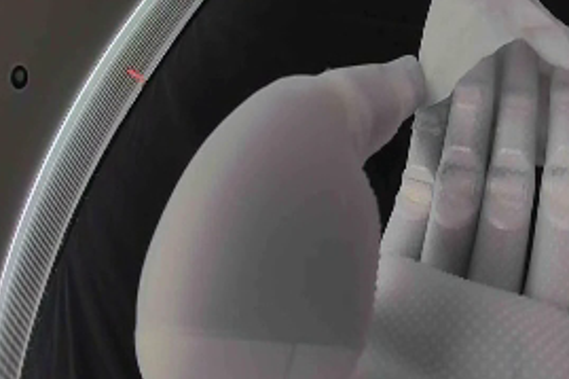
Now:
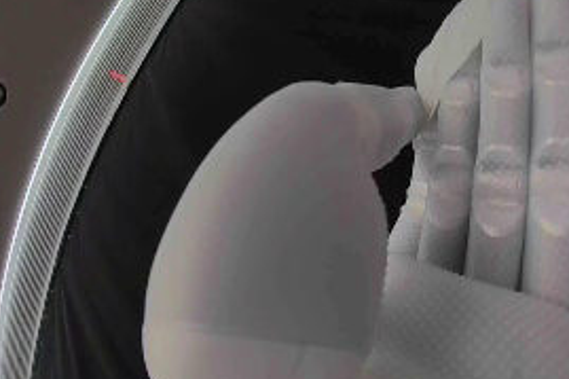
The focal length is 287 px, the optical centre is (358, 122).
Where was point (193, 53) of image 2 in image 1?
[207, 60]
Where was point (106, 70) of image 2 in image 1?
[125, 66]
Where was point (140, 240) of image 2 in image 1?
[145, 228]
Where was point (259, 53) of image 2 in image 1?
[268, 65]
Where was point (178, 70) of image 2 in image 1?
[192, 74]
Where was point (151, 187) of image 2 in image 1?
[159, 180]
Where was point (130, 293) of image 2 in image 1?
[131, 277]
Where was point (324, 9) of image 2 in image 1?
[331, 29]
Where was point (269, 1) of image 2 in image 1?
[281, 16]
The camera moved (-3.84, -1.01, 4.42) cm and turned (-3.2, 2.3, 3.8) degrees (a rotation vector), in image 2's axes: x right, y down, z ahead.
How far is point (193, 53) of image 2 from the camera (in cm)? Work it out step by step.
In image 1: (207, 60)
Lens distortion: too large to triangulate
Depth by eye ≈ 94.7 cm
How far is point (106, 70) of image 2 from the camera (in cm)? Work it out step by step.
In image 1: (125, 66)
Lens distortion: too large to triangulate
Depth by eye ≈ 90.4 cm
